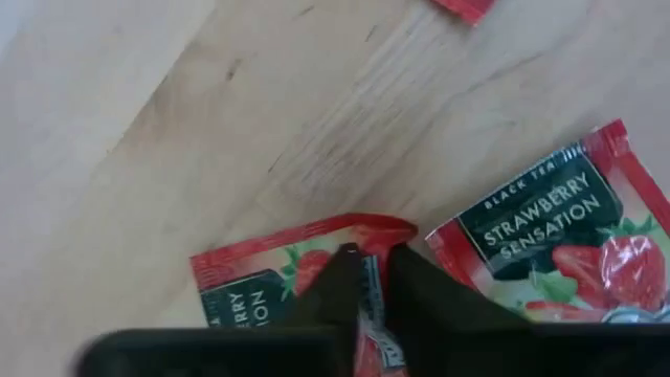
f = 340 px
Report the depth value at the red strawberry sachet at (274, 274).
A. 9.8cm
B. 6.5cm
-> A.
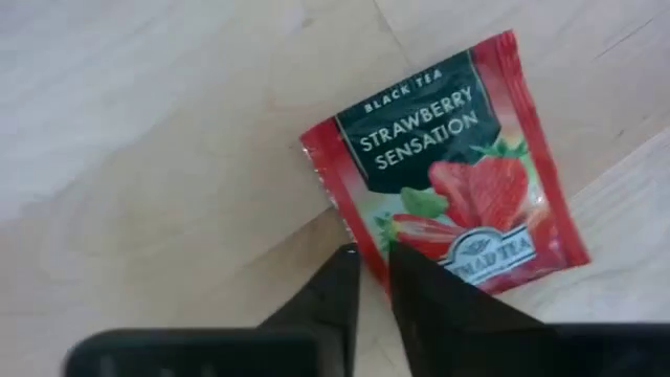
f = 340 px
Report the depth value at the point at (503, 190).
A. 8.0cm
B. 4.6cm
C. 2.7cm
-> A.
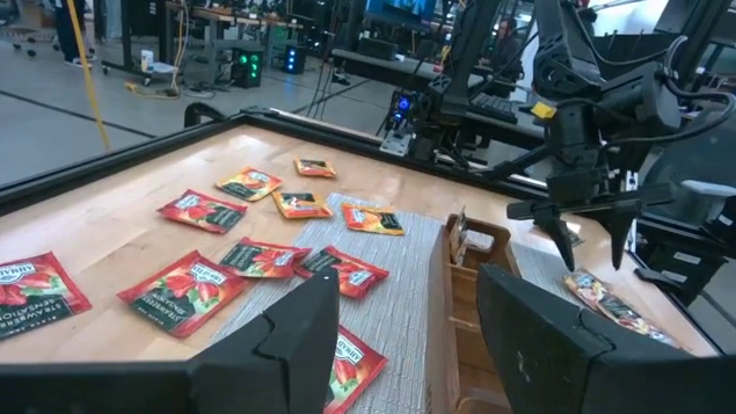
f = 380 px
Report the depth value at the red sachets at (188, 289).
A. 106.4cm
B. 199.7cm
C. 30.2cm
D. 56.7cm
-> C.
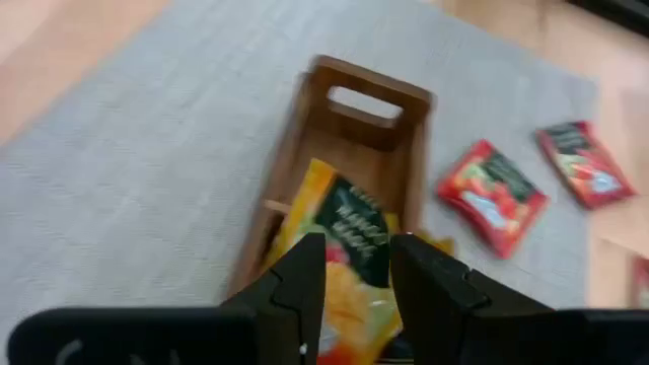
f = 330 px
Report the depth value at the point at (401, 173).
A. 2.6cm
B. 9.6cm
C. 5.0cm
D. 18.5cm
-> D.
